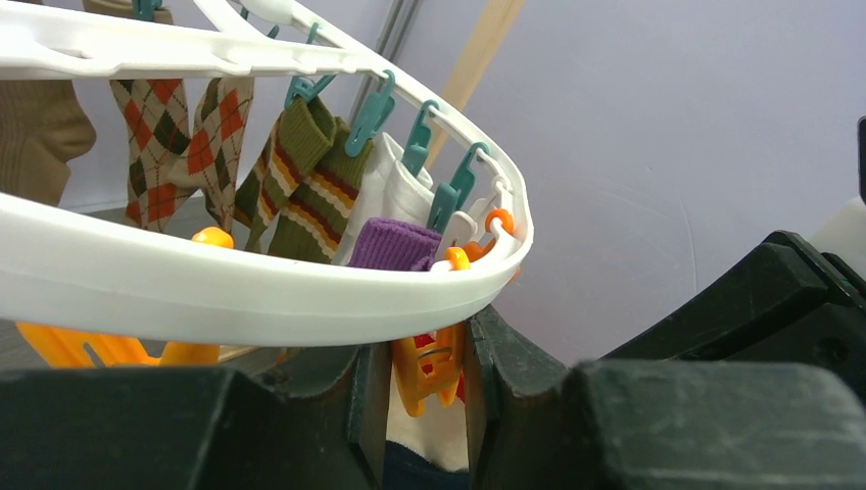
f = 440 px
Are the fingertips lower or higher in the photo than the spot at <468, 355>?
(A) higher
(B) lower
A
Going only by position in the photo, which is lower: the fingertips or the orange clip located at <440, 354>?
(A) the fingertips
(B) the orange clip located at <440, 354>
B
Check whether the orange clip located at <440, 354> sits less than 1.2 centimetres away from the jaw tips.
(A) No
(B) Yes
A
